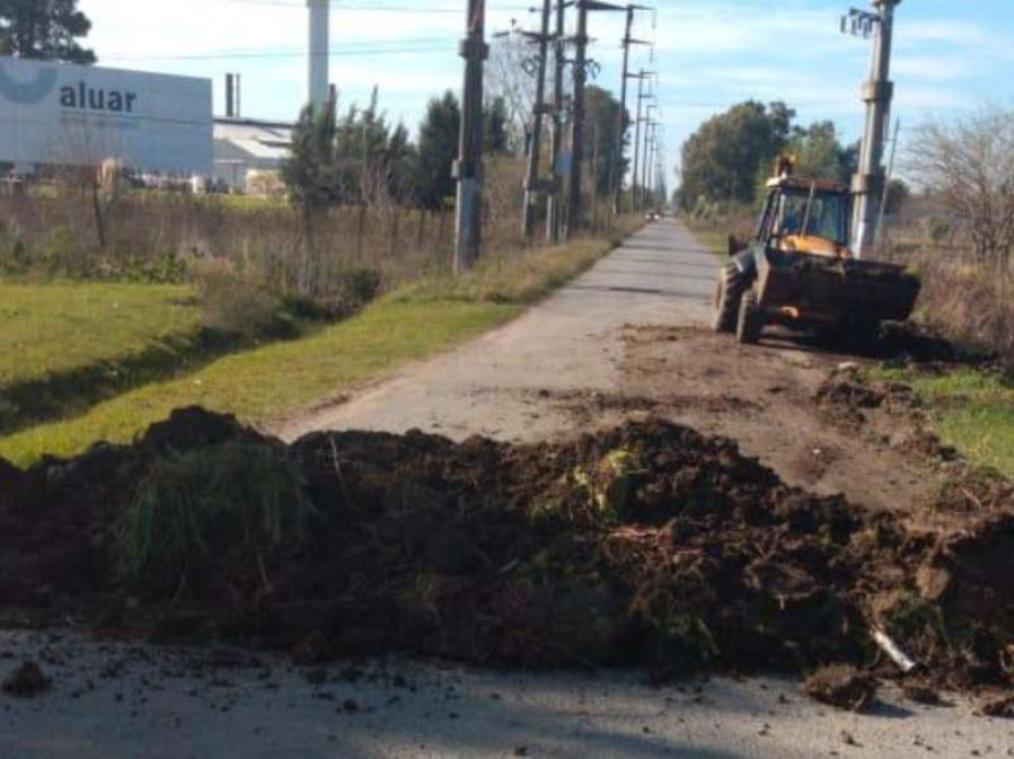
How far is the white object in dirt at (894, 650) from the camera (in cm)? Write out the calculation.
Edges: (871, 629), (913, 671)
Actual size ≈ 27.5 cm
Size in the image = √((913 − 871)² + (671 − 629)²) = 59 px
Focal length ≈ 1320 px
Distance from the camera = focal length × actual size / size in the image = 1320 × 27.5 / 59 = 615.3 cm
